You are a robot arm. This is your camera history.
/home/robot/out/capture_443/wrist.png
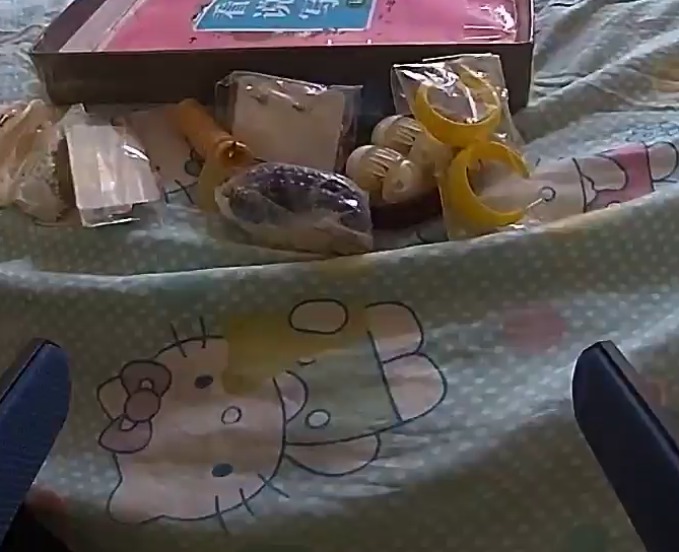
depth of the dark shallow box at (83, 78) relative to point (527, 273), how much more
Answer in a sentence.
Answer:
The front-to-back separation from point (527, 273) back to the dark shallow box at (83, 78) is 11.1 cm.
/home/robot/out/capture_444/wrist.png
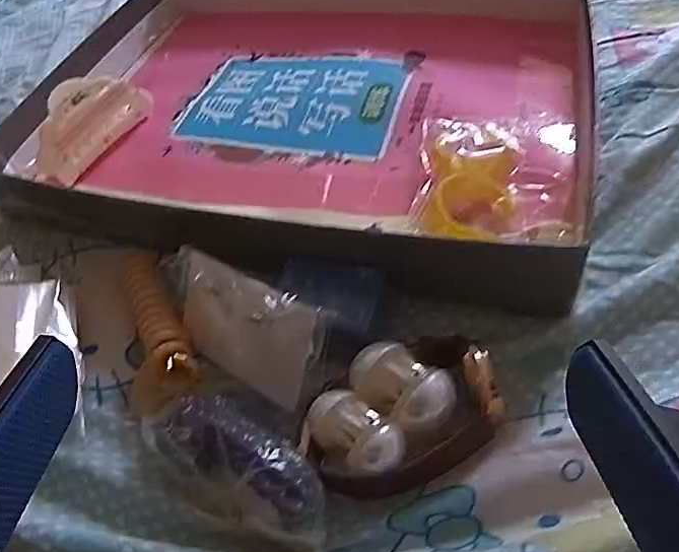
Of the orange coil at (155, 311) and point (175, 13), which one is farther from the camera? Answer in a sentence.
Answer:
Depth comparison of point (175, 13) and the orange coil at (155, 311): the farther is point (175, 13).
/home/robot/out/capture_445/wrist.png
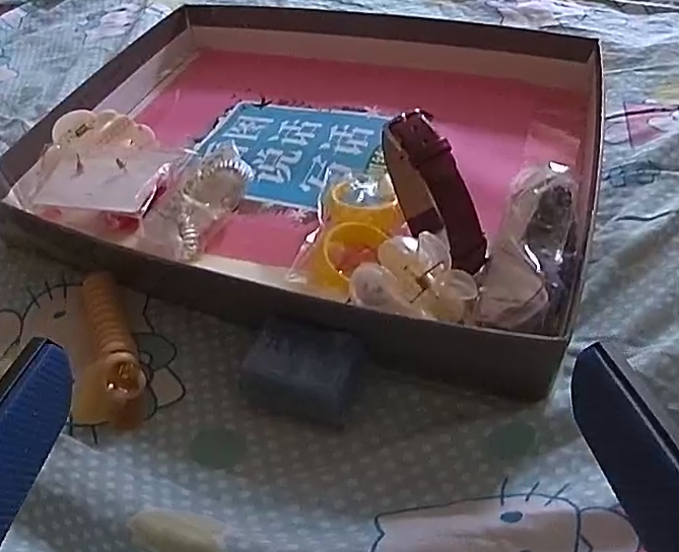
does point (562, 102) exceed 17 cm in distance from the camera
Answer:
yes
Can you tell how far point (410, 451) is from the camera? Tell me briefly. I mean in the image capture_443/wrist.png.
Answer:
Measured from the camera, point (410, 451) is 20.3 cm away.
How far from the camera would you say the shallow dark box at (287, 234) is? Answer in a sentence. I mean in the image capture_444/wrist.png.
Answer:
From where the picture was taken, the shallow dark box at (287, 234) is about 23.8 cm away.
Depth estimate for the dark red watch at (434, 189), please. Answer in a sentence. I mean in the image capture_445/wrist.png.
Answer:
Along the camera's viewing axis, the dark red watch at (434, 189) is 23.6 cm out.
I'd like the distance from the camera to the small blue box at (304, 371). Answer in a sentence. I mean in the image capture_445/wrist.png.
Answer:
The small blue box at (304, 371) is at a depth of 23.0 cm.
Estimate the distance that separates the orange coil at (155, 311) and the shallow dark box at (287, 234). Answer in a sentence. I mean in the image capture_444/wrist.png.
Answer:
The distance from the orange coil at (155, 311) to the shallow dark box at (287, 234) is 6.3 cm.
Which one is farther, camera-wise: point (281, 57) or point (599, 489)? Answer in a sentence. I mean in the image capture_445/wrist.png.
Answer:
Given point (281, 57) and point (599, 489), the farther one from the lens is point (281, 57).
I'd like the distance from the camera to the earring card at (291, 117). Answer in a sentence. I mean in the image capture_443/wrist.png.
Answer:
Seen from the camera, the earring card at (291, 117) lies at a depth of 28.5 cm.
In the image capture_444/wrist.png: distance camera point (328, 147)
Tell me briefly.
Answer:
The camera is separated from point (328, 147) by 31.1 cm.
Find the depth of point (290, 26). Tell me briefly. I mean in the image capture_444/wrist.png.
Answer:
The camera is separated from point (290, 26) by 39.4 cm.
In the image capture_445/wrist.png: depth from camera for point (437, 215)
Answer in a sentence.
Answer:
From where the picture was taken, point (437, 215) is about 26.0 cm away.
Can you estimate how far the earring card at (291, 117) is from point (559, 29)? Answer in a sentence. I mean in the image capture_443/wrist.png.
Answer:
From point (559, 29) to the earring card at (291, 117) it is 18.3 cm.
